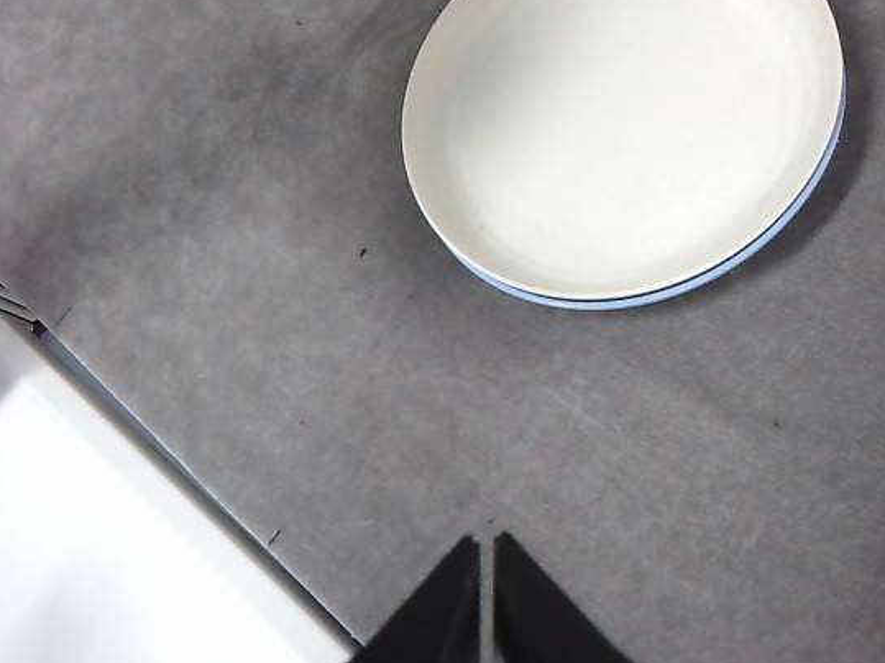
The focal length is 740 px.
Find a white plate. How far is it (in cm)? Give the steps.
Position in the image: (606, 141)
Opposite edges: (404, 146), (831, 146)
Size in the image = 831 − 404 = 427 px
Actual size ≈ 20.2 cm
Depth = focal length × actual size ÷ size in the image = 740 × 20.2 ÷ 427 = 35.0 cm
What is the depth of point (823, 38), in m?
0.32
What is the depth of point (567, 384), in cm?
34.5
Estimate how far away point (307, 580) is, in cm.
35.9
